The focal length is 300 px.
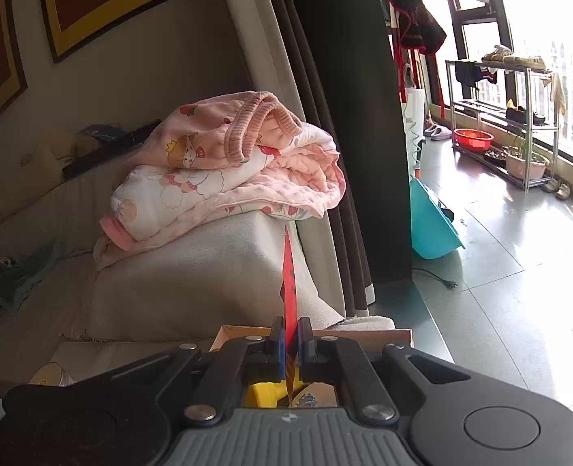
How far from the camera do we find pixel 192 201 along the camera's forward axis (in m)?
0.34

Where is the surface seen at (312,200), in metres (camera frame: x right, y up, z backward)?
(0.036, 0.046, -0.419)

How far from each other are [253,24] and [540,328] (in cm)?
120.4

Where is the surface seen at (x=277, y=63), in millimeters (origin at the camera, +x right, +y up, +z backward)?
(-19, 355, -562)

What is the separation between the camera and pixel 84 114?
98.1 cm

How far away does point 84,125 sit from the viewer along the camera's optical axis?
1003mm

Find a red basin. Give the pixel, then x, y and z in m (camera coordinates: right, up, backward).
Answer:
(472,138), at (1.401, 0.739, -1.902)

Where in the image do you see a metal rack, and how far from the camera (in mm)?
(528, 124), 1215 mm

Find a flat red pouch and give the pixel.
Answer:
(289, 279)

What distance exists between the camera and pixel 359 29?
62.4 cm

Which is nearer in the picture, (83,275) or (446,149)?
(83,275)

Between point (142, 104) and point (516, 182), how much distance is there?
205.3 cm

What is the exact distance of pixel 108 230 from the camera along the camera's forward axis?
12.16 inches

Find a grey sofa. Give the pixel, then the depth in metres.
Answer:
(188, 279), 0.323 metres

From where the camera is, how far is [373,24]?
2.069 feet

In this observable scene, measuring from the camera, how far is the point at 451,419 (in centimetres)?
4.8

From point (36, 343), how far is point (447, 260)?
1.46 m

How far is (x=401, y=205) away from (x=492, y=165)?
1374 millimetres

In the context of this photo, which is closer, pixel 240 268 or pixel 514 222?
pixel 240 268

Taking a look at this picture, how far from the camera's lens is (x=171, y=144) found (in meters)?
0.35

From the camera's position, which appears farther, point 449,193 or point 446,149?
point 446,149
